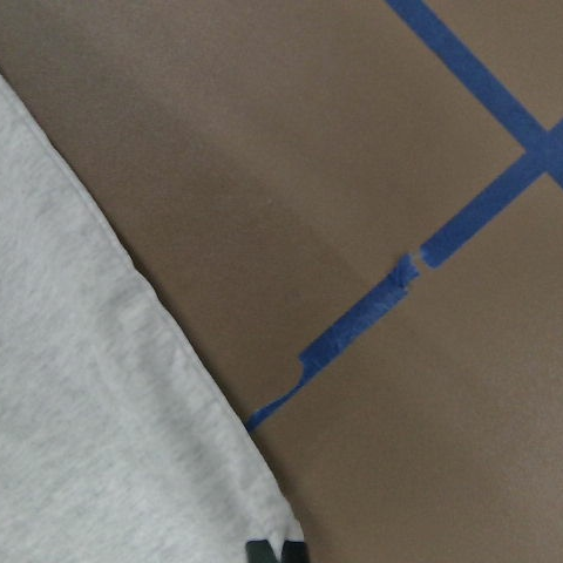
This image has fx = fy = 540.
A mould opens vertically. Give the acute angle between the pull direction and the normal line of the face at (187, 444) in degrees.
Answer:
8°.
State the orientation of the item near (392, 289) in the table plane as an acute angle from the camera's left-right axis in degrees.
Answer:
44°.
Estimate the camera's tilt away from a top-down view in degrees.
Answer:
1°.
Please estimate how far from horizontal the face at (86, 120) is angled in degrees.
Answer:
0°.
